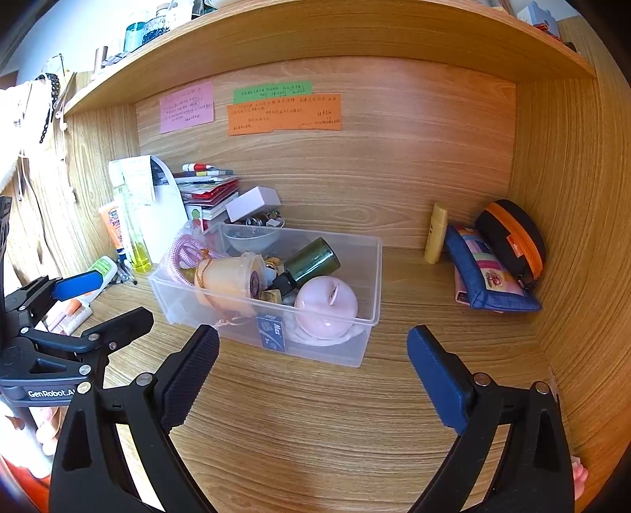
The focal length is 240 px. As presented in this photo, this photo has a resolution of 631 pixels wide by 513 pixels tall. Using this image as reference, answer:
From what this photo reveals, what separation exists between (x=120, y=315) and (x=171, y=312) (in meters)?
0.18

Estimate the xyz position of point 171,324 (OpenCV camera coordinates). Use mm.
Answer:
(-189, 84, 282)

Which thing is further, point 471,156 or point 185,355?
point 471,156

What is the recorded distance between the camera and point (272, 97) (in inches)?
13.62

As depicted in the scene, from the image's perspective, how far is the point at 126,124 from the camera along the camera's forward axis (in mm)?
364

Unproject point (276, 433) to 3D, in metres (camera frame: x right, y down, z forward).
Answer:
(-0.031, 0.148, 0.172)

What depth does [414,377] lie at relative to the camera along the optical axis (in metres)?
0.21

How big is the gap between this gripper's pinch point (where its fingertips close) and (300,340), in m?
0.11

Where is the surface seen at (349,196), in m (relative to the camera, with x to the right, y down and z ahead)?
(0.065, -0.116, 0.416)

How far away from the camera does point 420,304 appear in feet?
1.02

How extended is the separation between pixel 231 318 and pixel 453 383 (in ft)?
0.71

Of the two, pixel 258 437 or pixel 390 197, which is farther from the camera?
pixel 390 197

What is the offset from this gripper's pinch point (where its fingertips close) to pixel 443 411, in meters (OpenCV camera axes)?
(0.044, 0.015, -0.065)

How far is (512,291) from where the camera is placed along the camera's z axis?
235mm

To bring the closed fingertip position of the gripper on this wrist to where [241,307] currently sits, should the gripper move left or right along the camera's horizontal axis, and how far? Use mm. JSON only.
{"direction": "left", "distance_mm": 68}

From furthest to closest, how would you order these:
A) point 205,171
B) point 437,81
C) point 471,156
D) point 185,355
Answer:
point 205,171 > point 471,156 > point 437,81 > point 185,355

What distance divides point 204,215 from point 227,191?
0.06 m

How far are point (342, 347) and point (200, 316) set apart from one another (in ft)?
0.53

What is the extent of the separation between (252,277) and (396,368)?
17.4 centimetres

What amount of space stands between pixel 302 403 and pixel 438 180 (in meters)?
0.39

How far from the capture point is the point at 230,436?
165mm

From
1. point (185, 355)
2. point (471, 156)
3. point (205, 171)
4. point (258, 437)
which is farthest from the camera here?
point (205, 171)

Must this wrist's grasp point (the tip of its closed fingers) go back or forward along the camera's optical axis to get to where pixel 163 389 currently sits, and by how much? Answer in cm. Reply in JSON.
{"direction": "back", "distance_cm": 7.1}

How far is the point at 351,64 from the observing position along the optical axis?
0.29m

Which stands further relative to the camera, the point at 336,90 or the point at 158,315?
the point at 336,90

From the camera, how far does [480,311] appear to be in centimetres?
28.3

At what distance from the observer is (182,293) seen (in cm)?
23.6
